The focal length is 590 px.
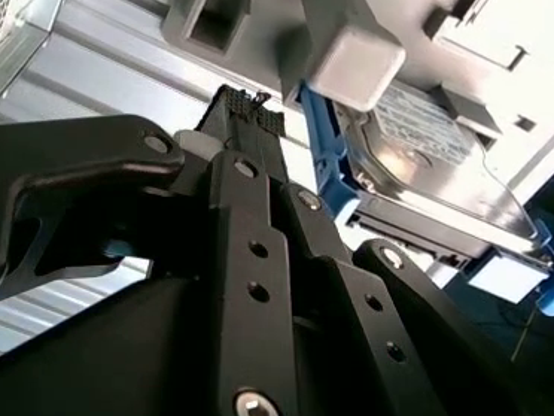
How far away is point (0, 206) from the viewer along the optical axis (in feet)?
0.249

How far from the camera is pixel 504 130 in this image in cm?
40.6

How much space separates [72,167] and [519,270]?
0.219 metres

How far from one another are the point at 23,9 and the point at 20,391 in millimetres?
301

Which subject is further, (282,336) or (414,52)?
(414,52)

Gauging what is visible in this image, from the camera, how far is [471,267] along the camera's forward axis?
26.6cm

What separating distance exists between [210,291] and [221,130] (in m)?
0.071

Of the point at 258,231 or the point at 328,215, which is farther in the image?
the point at 328,215

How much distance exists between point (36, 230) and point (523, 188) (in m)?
0.404

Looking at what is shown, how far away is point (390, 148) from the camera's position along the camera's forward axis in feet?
0.894

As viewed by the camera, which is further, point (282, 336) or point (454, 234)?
point (454, 234)

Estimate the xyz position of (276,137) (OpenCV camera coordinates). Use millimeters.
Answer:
(0, -18, 155)

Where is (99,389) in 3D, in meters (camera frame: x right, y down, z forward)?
(-0.020, 0.021, 0.067)

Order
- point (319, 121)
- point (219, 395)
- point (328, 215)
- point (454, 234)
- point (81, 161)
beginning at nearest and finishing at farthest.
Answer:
1. point (219, 395)
2. point (81, 161)
3. point (328, 215)
4. point (454, 234)
5. point (319, 121)

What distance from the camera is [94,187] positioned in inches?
3.78

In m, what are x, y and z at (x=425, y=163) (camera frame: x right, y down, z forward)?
(0.067, -0.021, 0.277)

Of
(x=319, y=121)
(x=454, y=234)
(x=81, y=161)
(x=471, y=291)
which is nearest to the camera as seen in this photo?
(x=81, y=161)

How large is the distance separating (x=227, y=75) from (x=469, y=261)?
190 mm

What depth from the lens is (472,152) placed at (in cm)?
31.9

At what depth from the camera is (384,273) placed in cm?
11.9

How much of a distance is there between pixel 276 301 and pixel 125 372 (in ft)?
0.081

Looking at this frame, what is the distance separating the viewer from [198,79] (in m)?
0.373

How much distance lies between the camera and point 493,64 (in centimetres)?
36.0
